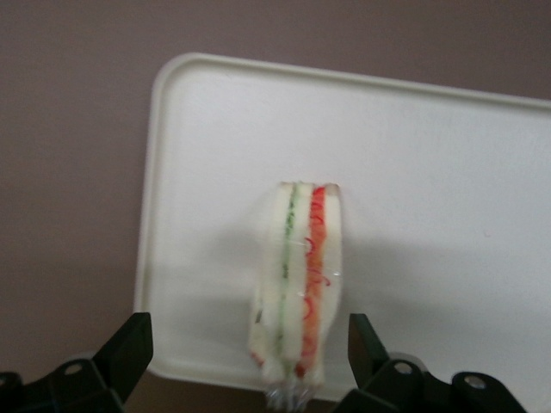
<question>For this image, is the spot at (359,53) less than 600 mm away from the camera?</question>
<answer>yep</answer>
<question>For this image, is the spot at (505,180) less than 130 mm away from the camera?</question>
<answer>nope</answer>
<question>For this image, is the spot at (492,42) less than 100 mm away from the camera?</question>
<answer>nope</answer>
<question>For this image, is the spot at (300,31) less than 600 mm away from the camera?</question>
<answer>yep</answer>
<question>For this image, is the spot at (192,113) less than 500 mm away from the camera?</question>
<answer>yep</answer>
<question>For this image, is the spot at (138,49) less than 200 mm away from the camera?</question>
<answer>nope</answer>
